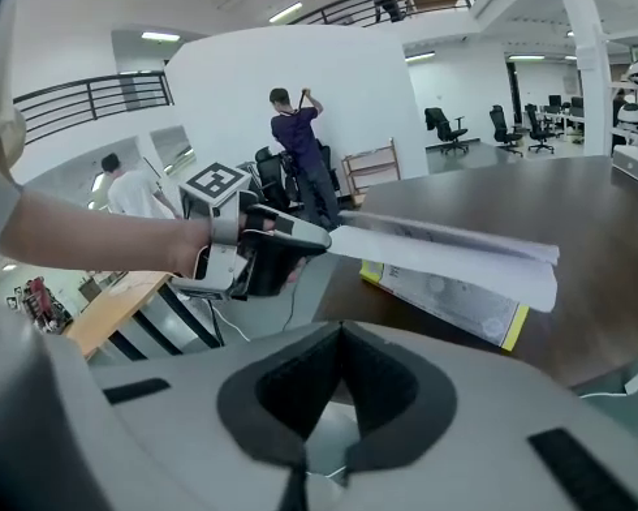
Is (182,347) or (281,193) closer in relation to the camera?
(182,347)

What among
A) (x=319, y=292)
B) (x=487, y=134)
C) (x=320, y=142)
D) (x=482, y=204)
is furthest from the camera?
(x=487, y=134)

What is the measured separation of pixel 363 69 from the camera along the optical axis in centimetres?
168.7

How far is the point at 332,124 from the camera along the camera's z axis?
2208 mm

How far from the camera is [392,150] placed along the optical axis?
2127 millimetres

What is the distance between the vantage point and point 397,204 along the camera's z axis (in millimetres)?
570

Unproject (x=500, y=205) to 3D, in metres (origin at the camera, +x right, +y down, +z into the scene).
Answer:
(0.443, -0.110, 0.354)

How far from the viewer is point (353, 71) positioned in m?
1.73

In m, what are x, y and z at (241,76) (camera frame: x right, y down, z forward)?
(-1.233, -2.565, 2.121)

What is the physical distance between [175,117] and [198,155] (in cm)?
102.2

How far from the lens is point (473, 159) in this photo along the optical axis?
9.100 feet

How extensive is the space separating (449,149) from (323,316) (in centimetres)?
494.7

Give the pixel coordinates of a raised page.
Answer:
(445, 250)

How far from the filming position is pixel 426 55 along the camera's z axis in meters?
2.50

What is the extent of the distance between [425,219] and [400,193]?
0.23 m

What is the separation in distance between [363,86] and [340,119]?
50.9 cm

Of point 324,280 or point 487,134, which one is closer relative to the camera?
point 324,280

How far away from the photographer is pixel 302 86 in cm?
201.3
